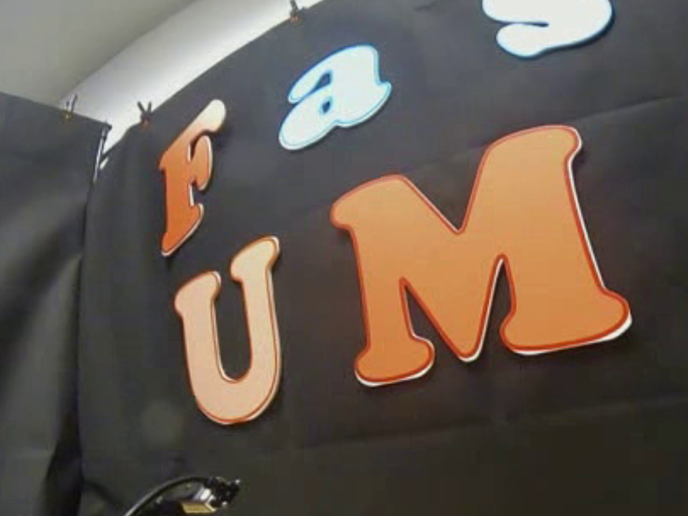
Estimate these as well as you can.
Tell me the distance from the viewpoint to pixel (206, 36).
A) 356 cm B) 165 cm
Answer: B
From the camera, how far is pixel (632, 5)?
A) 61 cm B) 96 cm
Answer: A
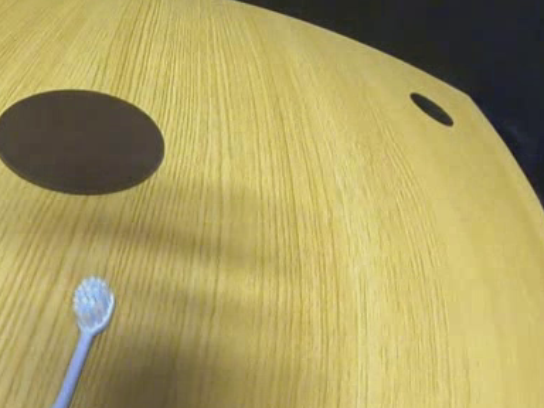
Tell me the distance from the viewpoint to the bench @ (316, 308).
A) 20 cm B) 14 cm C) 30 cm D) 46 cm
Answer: A
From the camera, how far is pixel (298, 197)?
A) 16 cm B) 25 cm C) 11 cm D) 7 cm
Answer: B
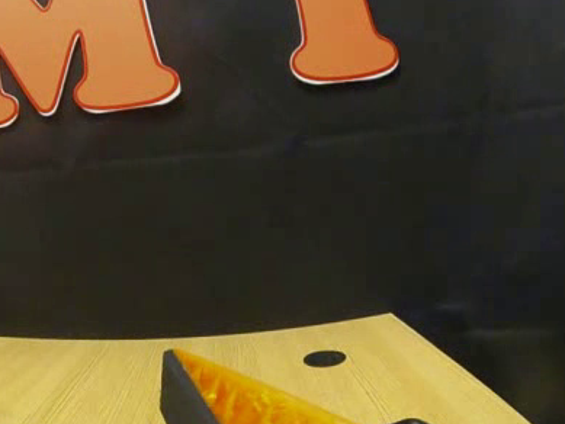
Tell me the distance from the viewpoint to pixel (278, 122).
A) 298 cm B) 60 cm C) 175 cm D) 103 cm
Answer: B
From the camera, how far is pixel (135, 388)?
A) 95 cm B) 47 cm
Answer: B
